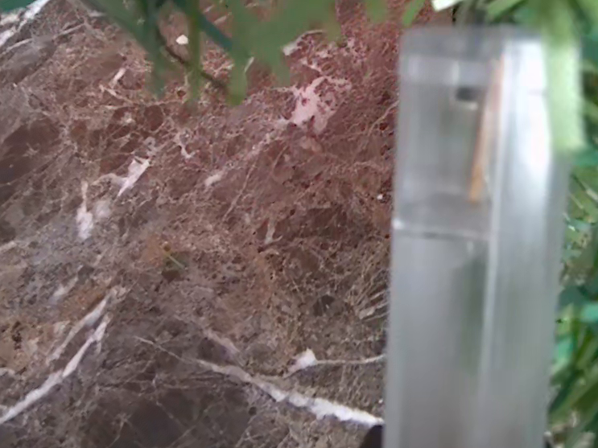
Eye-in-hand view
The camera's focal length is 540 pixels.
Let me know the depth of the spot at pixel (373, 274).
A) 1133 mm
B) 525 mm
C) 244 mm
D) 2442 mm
C
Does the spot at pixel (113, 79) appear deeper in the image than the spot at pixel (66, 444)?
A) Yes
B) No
A
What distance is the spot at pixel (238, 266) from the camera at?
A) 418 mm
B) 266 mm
B
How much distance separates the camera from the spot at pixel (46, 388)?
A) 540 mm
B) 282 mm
B
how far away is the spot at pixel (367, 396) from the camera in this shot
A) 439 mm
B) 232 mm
B
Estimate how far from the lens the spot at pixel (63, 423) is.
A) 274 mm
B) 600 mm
A
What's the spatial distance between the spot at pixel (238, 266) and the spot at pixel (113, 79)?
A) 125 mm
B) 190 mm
A
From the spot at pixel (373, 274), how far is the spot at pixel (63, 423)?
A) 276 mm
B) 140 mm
B
